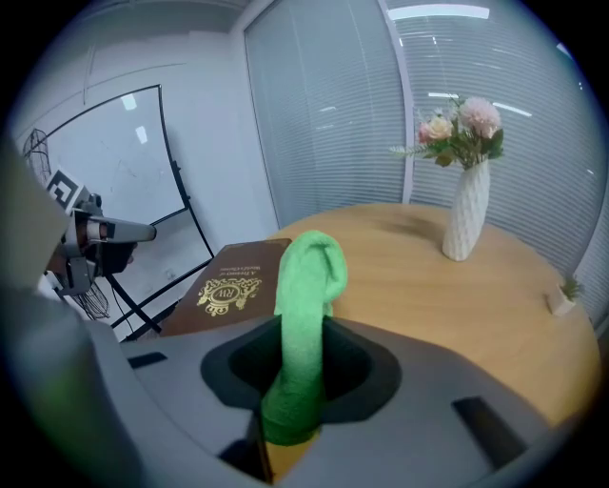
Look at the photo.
Query: The surface at (186, 289) is how far from the camera? Use mm. A rough figure will do. Reply in plain English.
Result: Depth: 1167 millimetres.
Query: I'd like the distance from the camera to the surface at (201, 174). Use mm. A rough figure will do. Reply in plain English.
Result: 1012 millimetres.
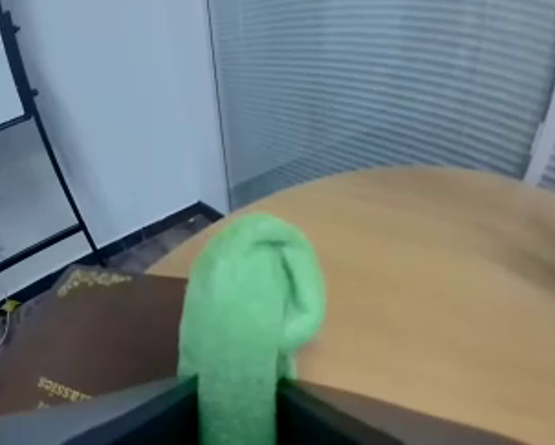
Query: The surface at (162, 147) is how far from the camera? Use mm. A rough figure will do. Reply in plain English.
Result: Depth: 1323 millimetres.
Query: I'd like the distance from the camera to the surface at (43, 235). Use mm. A rough figure will do. Reply in plain English.
Result: 1024 millimetres.
